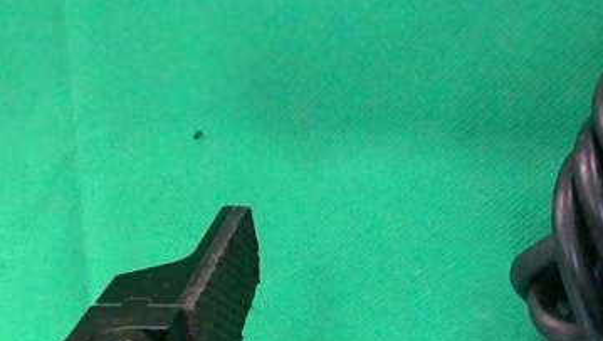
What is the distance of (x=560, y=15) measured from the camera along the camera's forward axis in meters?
0.169

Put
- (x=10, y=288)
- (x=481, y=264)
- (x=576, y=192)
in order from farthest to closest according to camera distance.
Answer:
(x=10, y=288)
(x=481, y=264)
(x=576, y=192)

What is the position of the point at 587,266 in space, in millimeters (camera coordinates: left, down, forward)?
(-59, 20, 143)

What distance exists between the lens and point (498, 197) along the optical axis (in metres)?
0.183

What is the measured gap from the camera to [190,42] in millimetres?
213

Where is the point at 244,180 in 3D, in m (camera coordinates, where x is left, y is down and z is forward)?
(0.015, 0.003, 0.214)

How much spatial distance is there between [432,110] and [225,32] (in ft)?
0.201

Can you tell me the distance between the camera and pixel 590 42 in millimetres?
167

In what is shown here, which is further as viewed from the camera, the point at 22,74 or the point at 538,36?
the point at 22,74

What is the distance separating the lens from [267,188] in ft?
0.692

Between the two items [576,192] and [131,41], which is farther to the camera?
[131,41]

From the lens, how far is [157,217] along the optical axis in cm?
22.8

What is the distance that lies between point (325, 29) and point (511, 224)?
7.1 cm

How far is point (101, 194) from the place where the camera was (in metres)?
0.235

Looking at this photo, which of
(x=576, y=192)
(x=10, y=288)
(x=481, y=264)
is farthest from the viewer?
(x=10, y=288)

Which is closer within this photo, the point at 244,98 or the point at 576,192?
the point at 576,192

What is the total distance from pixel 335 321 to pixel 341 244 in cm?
2.3

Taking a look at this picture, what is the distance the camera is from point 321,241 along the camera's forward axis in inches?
8.14

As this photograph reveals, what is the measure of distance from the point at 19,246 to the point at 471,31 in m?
0.161

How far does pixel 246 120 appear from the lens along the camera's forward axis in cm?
21.0

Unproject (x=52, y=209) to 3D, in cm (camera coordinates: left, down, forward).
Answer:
(7.5, 1.2, 24.4)

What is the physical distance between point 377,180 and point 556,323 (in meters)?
0.065

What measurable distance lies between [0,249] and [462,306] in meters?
0.153
